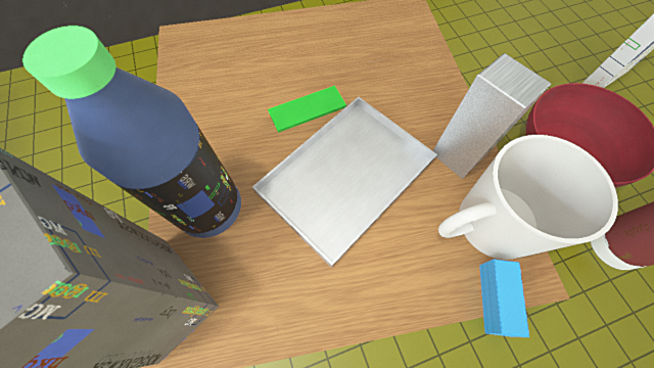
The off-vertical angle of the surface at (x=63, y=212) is 0 deg.
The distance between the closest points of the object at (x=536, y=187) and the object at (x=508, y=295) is 6 millimetres.
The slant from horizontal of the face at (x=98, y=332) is 90 deg.
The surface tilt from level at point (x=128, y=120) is 63 deg.
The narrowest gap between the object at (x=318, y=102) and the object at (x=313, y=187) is 6 millimetres.
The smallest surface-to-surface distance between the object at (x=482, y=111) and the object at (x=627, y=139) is 30 millimetres.
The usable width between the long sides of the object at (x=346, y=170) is 100 millimetres.
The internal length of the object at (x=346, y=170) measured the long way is 145 millimetres.
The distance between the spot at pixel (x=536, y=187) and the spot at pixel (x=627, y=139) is 117 millimetres.
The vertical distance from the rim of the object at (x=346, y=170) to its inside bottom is 11 millimetres.
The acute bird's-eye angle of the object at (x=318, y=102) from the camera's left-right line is 24 deg.
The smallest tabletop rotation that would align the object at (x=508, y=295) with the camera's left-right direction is 83 deg.
